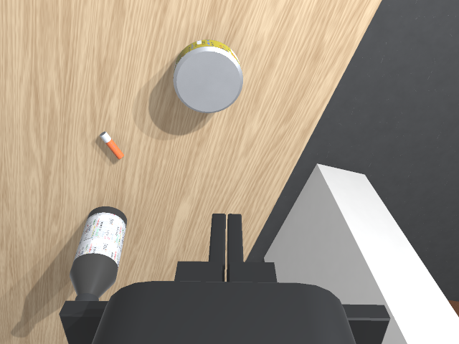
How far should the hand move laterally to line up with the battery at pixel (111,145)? 16.4 cm left
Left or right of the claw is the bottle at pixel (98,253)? left
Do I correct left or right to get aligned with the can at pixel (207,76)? left
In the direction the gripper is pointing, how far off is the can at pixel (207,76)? 29.2 cm
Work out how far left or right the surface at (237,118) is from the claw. 1.1 cm right
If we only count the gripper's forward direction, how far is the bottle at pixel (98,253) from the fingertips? 24.7 cm
